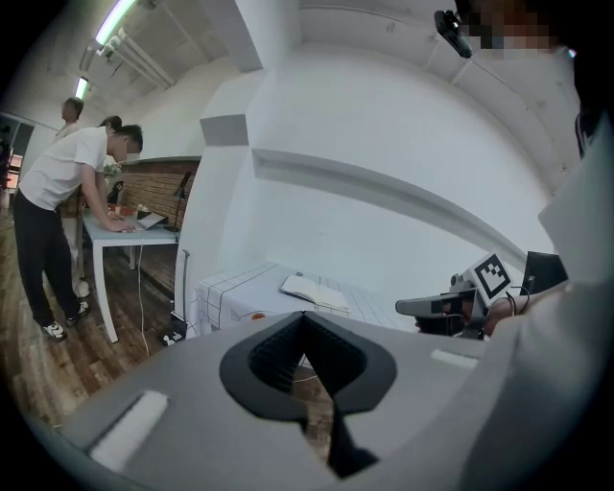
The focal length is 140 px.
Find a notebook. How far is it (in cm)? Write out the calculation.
Location: (315, 292)
Opposite edges: (284, 281), (349, 309)
Span in the image = sqrt((349 - 284)**2 + (309 - 281)**2) = 71 px
Actual span ~ 30.1 cm
Distance from the camera = focal length * actual span / span in the image = 140 * 30.1 / 71 = 59.4 cm
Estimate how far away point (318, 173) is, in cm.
95.7
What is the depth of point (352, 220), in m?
0.944
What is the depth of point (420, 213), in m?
0.892
